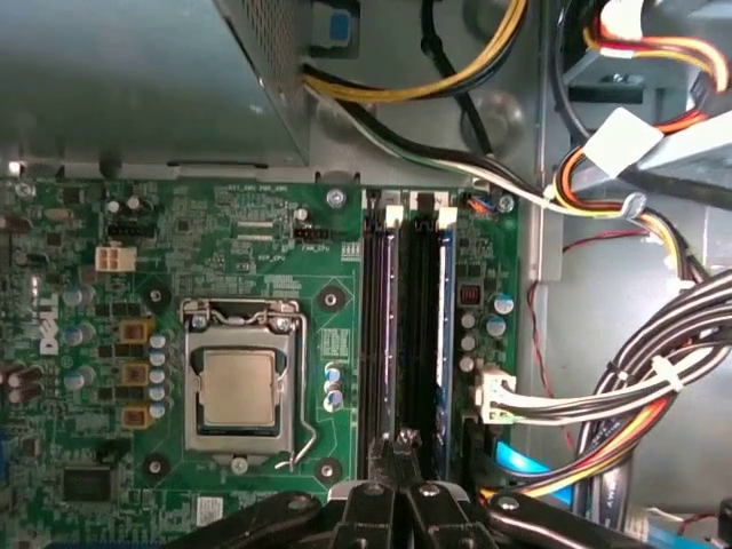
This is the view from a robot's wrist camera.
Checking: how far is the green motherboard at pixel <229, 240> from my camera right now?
about 19.4 centimetres
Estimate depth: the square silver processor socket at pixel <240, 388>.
about 19.0 centimetres
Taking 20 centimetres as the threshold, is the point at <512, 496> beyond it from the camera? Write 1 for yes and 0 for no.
0
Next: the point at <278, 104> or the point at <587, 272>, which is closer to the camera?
the point at <278, 104>
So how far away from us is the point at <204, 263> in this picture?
about 19.4 centimetres
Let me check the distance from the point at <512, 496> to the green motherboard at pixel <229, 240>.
about 14.6 centimetres
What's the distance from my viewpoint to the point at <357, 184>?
about 19.5 centimetres
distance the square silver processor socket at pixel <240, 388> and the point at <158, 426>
about 4.2 centimetres
